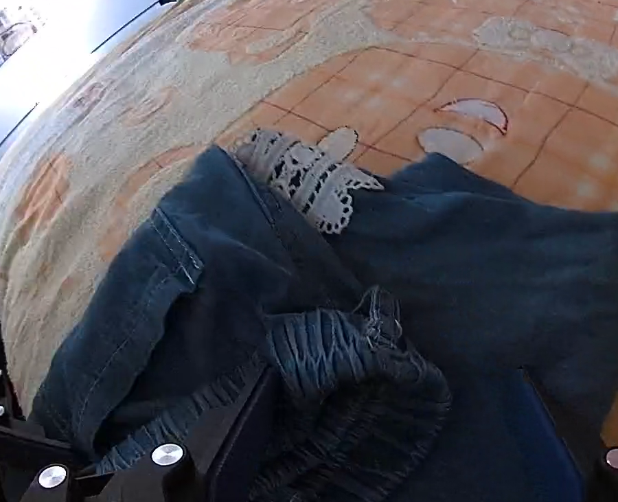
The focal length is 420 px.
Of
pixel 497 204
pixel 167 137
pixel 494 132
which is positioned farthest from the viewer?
pixel 167 137

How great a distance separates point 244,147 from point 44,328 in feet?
0.618

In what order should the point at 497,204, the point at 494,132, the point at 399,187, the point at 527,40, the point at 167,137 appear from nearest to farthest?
the point at 497,204 < the point at 399,187 < the point at 494,132 < the point at 527,40 < the point at 167,137

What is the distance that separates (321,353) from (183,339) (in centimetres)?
5.2

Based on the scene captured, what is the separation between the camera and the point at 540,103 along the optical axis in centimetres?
19.1

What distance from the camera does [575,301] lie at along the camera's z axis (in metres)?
0.104

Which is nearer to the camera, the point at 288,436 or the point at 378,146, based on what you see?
the point at 288,436

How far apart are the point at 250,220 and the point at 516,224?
9.3 centimetres

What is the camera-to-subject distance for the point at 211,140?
0.278 meters

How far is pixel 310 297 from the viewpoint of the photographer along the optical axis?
0.133 meters

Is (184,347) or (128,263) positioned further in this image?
(128,263)

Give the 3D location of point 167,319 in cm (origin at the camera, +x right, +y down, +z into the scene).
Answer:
(-5.0, 2.3, 14.0)

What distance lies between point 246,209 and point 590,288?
12.1cm

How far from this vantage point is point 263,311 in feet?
0.433

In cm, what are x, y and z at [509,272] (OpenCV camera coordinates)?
(6.1, 0.6, 11.9)

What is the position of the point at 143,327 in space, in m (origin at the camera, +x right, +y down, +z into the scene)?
(-0.060, 0.026, 0.141)

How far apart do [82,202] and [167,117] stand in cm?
10.0

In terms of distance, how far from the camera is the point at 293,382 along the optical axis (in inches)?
4.34

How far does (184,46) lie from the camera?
1.429ft

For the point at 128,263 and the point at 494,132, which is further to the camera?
the point at 494,132

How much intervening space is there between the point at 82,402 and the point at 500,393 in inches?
5.70

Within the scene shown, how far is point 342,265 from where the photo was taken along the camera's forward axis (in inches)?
5.56

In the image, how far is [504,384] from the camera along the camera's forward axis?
4.03 inches
